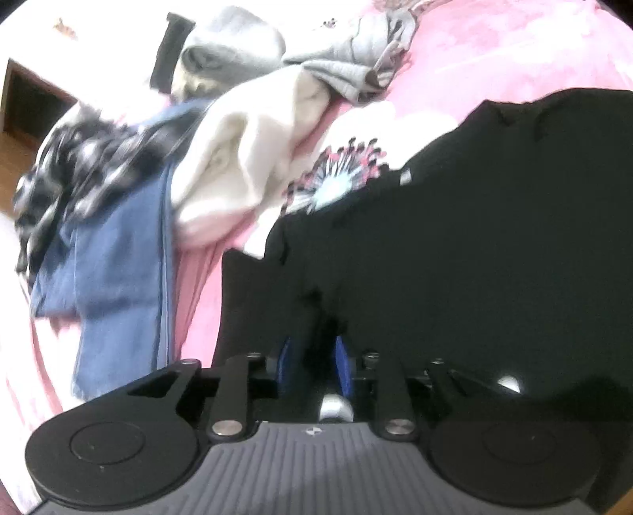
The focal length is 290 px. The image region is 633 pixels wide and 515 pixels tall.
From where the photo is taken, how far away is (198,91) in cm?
34.3

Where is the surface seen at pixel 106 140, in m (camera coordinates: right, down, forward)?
(-0.279, -0.178, 0.300)

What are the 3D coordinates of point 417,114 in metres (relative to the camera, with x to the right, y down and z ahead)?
(0.092, -0.140, 0.226)

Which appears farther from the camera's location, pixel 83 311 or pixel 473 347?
pixel 83 311

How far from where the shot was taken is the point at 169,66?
0.34 metres

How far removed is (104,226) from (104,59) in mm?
1598

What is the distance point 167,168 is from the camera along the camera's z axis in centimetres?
29.1

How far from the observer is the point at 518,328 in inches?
4.71

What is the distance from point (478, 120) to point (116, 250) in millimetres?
386

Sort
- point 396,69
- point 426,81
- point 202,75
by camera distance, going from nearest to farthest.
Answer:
1. point 426,81
2. point 396,69
3. point 202,75

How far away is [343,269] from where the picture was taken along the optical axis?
210mm

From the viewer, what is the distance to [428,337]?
6.00 inches

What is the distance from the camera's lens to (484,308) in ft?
0.45

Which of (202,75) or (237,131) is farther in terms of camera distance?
(202,75)

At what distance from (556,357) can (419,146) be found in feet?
0.59

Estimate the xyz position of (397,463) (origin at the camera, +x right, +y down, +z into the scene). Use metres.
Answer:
(0.016, 0.036, 0.047)

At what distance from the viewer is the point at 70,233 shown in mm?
302

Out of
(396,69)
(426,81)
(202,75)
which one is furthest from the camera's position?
(202,75)

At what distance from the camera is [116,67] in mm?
1018

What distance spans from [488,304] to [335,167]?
0.645ft

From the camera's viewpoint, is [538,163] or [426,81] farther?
[426,81]

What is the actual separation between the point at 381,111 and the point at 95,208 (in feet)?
1.13

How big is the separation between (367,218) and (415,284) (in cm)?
6.8
